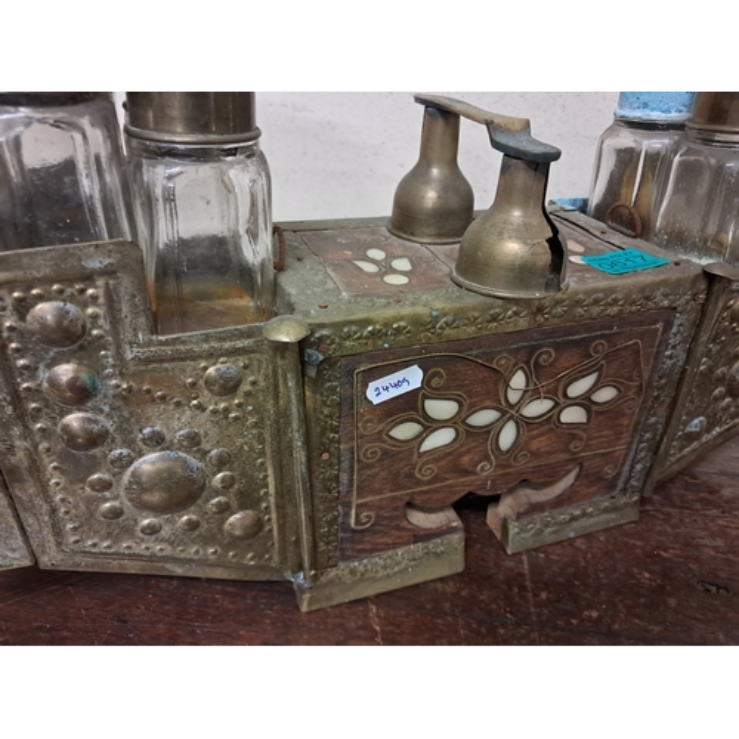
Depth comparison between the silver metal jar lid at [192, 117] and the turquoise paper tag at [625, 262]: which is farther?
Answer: The turquoise paper tag.
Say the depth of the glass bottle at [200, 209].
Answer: 530 mm.
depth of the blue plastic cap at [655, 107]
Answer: 649 mm.
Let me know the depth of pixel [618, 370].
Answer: 597 mm.
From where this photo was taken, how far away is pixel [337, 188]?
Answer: 768 mm.
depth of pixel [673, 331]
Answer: 599 mm.
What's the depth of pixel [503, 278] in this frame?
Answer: 541 mm.
